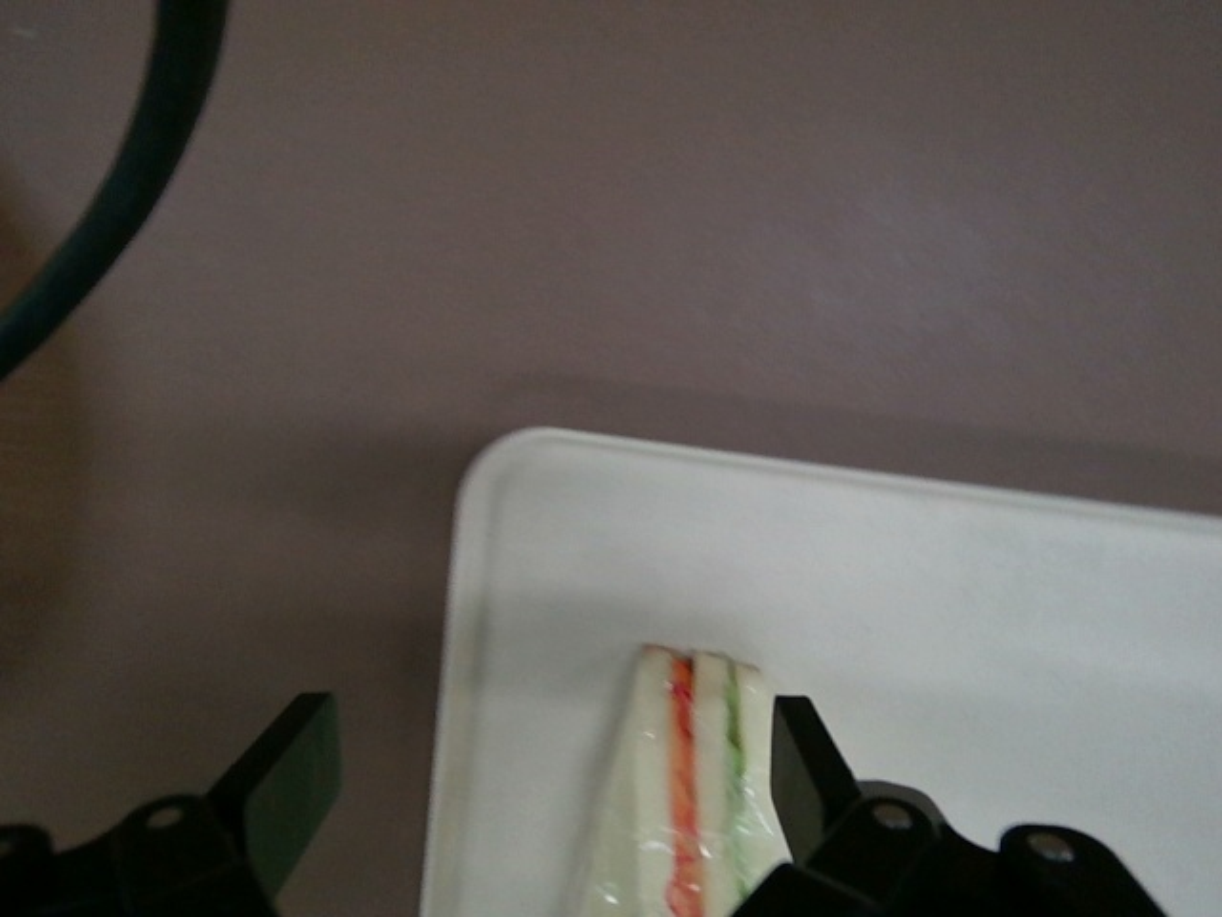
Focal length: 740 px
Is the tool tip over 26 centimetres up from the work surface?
no
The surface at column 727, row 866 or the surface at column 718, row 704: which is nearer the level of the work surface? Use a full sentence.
Of the surface at column 727, row 866 and the surface at column 718, row 704, the surface at column 718, row 704 is lower.
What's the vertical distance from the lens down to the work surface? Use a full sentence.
The lens's height over the work surface is 27.5 centimetres.
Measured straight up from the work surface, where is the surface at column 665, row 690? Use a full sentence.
Relative to the work surface, the height of the surface at column 665, row 690 is 1.7 centimetres.
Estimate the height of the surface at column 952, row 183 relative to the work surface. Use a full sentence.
Relative to the work surface, the height of the surface at column 952, row 183 is 0.0 centimetres.
